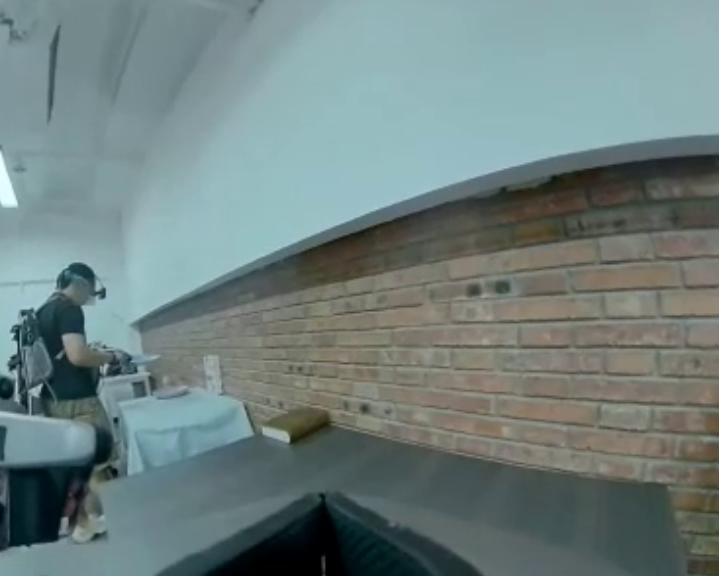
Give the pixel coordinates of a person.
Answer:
(67,345)

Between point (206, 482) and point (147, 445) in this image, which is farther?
point (147, 445)

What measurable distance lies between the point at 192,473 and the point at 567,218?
1.143 metres

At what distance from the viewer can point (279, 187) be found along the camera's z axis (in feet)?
3.394

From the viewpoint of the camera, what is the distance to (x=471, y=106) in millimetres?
606

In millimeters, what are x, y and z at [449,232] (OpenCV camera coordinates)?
(233, -148, 773)

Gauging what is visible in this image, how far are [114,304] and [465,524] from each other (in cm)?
449.8

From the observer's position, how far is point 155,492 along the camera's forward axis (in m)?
0.528

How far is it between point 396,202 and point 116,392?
148.04 inches

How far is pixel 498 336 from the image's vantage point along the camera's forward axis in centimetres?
68.2

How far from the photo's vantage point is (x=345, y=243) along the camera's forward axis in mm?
998

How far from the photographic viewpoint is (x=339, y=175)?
845 mm

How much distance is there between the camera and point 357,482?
600mm

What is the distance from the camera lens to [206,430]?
4.043 ft

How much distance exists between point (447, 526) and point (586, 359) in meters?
0.450

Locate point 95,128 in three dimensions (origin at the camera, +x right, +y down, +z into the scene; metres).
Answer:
(-2.235, -1.553, 1.955)

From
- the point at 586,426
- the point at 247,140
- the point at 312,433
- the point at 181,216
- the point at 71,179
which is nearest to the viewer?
the point at 586,426

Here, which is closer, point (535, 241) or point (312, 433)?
point (535, 241)
